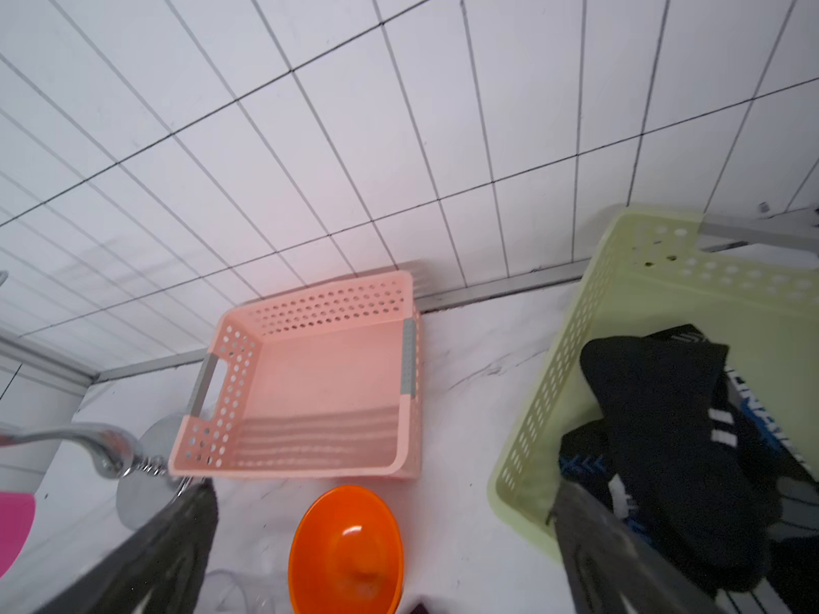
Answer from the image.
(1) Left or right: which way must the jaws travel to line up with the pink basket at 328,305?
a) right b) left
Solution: b
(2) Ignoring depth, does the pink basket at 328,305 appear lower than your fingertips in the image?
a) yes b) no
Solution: b
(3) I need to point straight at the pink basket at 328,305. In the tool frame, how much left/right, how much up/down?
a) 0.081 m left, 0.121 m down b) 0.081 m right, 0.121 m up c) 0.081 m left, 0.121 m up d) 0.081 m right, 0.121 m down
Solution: a
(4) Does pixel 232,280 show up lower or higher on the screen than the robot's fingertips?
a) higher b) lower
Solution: a
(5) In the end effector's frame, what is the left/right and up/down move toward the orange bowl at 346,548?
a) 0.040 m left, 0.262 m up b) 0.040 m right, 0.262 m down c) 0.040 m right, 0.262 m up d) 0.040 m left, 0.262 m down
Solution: d
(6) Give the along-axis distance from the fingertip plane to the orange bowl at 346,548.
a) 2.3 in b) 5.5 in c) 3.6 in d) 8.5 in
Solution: b
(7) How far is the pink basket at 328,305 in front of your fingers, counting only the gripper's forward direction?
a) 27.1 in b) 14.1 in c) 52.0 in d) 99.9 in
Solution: b
